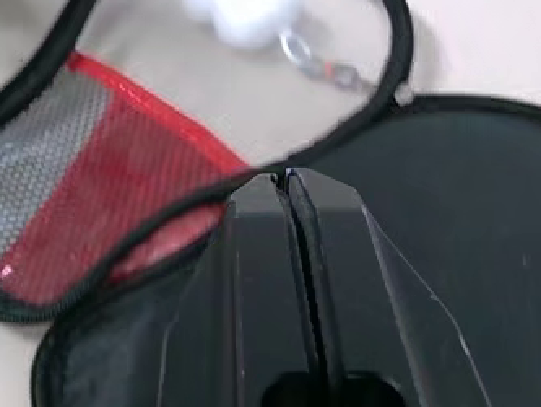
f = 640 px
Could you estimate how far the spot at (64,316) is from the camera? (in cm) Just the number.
24.2
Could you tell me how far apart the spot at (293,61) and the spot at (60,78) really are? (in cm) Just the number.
12.0
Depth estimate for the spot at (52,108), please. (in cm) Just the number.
30.1
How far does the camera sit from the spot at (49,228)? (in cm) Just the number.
26.7
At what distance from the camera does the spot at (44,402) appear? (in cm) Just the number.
22.6
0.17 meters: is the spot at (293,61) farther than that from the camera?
Yes.
